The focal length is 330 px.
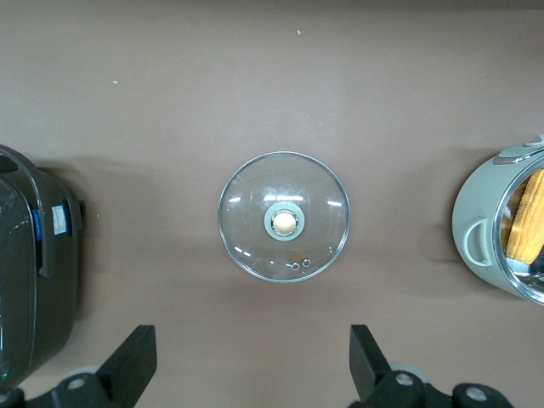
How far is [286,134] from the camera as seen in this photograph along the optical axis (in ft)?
1.934

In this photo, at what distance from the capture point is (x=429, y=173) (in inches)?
23.21

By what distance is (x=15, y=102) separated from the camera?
23.33 inches

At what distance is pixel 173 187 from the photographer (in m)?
0.601

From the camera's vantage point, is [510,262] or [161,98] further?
[161,98]

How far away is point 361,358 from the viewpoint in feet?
0.424

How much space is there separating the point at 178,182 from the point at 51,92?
28.1 centimetres

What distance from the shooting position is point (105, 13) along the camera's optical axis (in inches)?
22.68

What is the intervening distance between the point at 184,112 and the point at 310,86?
23.0 centimetres

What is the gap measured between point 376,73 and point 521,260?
382 millimetres

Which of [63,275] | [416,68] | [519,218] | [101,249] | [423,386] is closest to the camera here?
[423,386]

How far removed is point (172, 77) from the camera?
58.4 cm

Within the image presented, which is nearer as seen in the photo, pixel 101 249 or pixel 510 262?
pixel 510 262

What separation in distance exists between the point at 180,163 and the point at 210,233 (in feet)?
0.452

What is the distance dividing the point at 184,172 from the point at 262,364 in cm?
39.1

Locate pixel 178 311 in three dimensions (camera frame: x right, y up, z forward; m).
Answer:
(-0.181, -0.196, 0.621)

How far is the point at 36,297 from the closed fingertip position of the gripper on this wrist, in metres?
0.463

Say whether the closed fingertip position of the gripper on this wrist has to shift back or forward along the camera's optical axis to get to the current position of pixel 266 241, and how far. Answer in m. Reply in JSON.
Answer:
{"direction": "forward", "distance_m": 0.443}

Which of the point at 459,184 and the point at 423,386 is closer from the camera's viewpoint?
the point at 423,386

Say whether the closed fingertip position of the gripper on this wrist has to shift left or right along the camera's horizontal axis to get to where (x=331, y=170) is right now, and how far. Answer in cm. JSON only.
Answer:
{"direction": "right", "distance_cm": 11.3}

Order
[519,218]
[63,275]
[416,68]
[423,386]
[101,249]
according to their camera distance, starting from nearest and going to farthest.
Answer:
[423,386]
[519,218]
[63,275]
[416,68]
[101,249]

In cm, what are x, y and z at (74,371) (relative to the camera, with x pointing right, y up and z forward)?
(-39.1, -32.0, 63.7)

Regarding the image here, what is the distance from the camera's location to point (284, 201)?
592 mm

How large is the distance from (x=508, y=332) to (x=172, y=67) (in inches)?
31.01

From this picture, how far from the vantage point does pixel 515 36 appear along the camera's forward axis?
22.28 inches

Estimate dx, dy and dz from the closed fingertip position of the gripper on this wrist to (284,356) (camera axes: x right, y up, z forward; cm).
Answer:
(2.9, -22.1, 46.0)

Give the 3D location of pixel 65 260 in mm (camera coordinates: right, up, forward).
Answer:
(-343, -86, 535)
